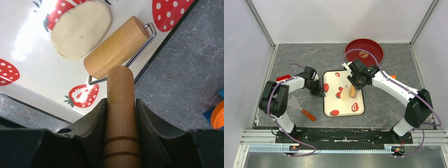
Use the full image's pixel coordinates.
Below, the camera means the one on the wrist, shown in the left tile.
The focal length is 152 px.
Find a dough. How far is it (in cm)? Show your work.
Pixel: (81, 29)
Opposite edges: (55, 48), (109, 8)
Size in the image = sqrt((109 - 55)^2 + (48 - 8)^2) = 67 px
Actual size ≈ 10.3 cm
Distance = focal length * actual size / size in the image = 152 * 10.3 / 67 = 23.4 cm
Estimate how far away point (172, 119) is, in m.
0.326
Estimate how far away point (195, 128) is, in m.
0.344
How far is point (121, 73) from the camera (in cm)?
14.5
